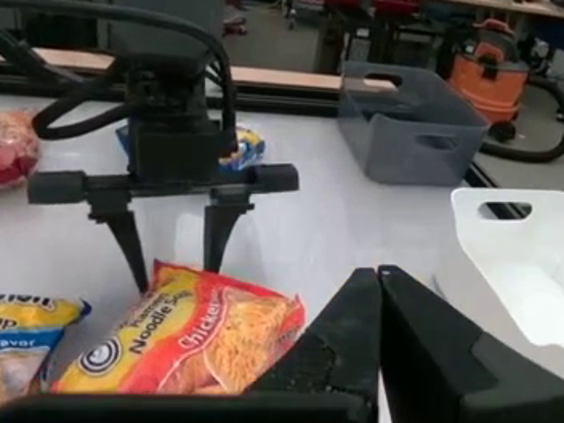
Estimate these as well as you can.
pixel (547, 28) distance from viewpoint: 3309 millimeters
farthest of pixel (340, 233) and pixel (265, 159): pixel (265, 159)
lens-to-pixel (207, 252) distance: 382 millimeters
distant one of pixel (263, 261), pixel (362, 350): pixel (263, 261)
camera-to-pixel (558, 21) distance: 3249 millimeters
pixel (547, 28) / pixel (207, 252) distance: 3679 millimeters
